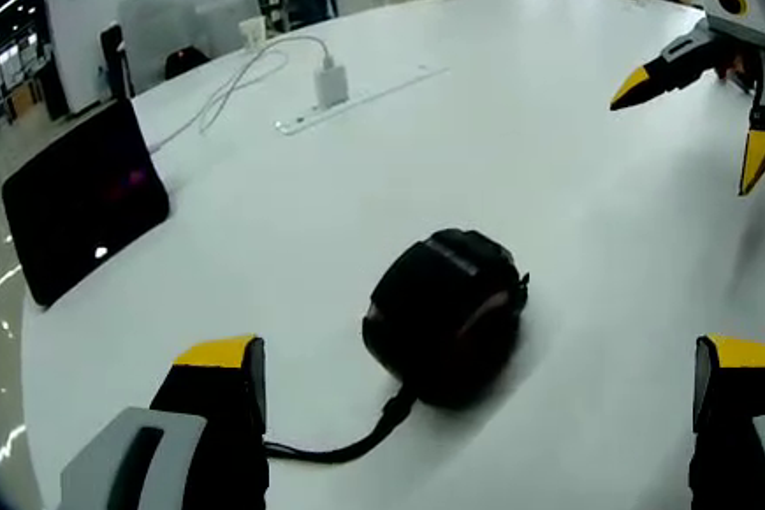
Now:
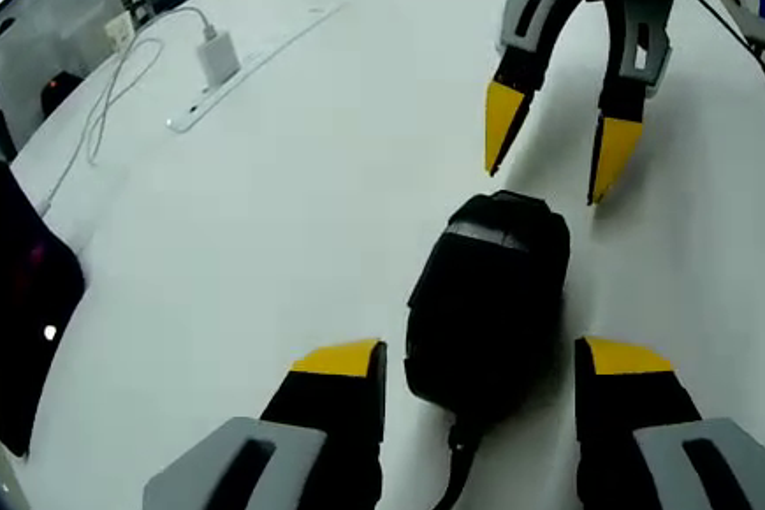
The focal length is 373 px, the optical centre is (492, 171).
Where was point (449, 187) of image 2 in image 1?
hidden
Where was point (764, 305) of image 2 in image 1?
hidden
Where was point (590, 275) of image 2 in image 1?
[559, 331]
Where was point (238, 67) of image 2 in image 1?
[347, 97]
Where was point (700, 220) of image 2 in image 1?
[684, 316]
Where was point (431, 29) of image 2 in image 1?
[517, 105]
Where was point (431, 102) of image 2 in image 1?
[491, 167]
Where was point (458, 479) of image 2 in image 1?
[379, 433]
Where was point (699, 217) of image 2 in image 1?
[684, 312]
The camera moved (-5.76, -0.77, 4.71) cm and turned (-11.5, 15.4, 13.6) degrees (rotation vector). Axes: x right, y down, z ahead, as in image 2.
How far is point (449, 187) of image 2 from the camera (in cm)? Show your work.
In image 1: hidden, so can't triangulate
Depth by eye: about 24.6 cm
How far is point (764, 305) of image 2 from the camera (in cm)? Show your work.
In image 1: hidden, so can't triangulate
Depth by eye: about 18.3 cm
